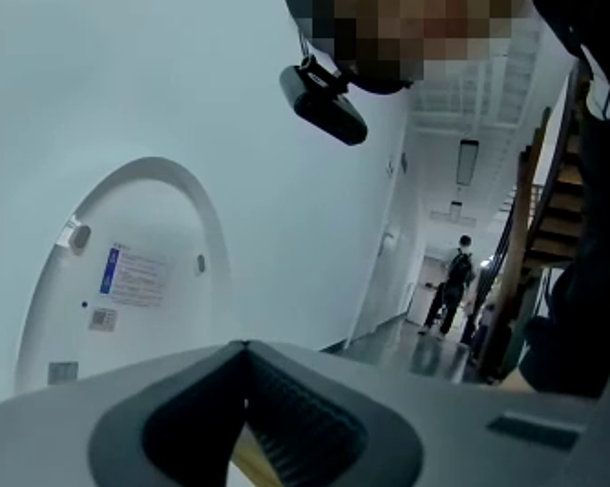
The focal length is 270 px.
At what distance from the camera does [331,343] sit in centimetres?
188.4

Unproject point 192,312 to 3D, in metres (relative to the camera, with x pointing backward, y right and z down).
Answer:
(-0.556, -0.234, 0.155)

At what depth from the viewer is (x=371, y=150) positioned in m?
1.668

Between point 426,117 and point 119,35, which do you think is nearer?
point 119,35

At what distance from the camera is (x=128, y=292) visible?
417 mm

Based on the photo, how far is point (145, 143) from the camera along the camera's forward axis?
43.5cm

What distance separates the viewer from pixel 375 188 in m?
1.887

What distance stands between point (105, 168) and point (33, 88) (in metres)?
0.176

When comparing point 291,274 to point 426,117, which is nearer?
point 291,274

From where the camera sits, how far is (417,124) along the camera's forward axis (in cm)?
280.0

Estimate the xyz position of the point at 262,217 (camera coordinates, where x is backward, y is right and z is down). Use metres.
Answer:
(-0.834, -0.129, -0.077)

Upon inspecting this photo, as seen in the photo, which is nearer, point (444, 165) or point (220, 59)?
point (220, 59)

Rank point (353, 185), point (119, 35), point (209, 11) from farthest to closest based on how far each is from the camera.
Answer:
point (353, 185), point (209, 11), point (119, 35)

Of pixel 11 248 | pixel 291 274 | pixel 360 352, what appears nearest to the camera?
pixel 11 248

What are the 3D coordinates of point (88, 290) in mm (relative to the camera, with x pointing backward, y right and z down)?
(-349, -331, 85)

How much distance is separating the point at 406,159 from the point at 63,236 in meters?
2.852

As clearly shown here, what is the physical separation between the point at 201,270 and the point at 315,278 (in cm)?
79.9

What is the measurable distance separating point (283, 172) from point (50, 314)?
0.744 m

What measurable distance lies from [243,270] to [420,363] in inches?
114.19

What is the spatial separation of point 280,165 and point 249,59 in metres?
0.337

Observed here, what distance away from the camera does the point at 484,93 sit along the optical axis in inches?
79.46

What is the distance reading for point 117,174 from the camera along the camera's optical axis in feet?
1.192

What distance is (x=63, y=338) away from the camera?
0.314 metres
